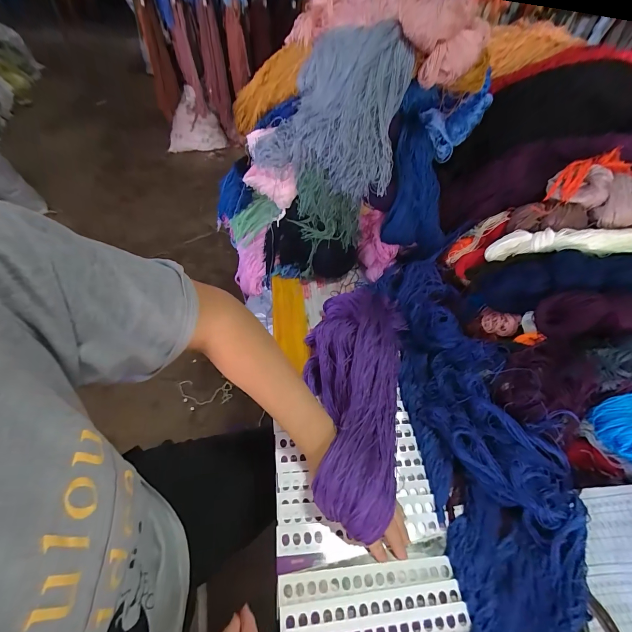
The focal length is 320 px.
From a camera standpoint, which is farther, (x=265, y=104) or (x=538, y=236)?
(x=265, y=104)

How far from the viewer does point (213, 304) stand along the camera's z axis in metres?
0.383

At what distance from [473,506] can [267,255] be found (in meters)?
0.546

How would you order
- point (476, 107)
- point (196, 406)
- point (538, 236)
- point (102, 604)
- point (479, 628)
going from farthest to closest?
1. point (196, 406)
2. point (476, 107)
3. point (538, 236)
4. point (479, 628)
5. point (102, 604)

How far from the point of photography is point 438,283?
627mm

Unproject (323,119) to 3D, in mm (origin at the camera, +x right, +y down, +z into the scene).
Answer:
(12, -325, 531)

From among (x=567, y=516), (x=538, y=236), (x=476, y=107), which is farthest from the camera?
(x=476, y=107)

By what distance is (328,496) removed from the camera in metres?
0.373

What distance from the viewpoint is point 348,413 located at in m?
0.443

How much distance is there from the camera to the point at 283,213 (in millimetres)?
650

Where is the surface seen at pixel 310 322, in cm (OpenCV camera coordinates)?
(-1.1, 1.2, 62.8)

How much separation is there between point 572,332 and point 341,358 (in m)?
0.323

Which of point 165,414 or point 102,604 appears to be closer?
point 102,604

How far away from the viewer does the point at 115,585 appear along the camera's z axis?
0.781 ft

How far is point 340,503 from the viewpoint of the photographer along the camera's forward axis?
36.6 cm

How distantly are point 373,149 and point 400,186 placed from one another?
84 mm

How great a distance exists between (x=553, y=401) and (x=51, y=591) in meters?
0.521

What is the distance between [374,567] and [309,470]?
0.133m

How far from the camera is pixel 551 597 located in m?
0.366

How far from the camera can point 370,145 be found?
0.532 m

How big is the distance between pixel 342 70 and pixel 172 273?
467 mm

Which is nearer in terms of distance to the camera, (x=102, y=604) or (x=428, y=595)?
(x=102, y=604)

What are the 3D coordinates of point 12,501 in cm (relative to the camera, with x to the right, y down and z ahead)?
(-16.3, 10.0, 17.3)
